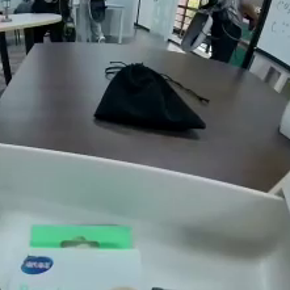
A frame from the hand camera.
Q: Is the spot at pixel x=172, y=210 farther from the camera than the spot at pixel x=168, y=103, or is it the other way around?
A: spot at pixel x=168, y=103
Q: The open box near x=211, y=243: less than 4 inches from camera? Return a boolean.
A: false
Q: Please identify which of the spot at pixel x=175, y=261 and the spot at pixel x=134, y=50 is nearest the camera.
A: spot at pixel x=175, y=261
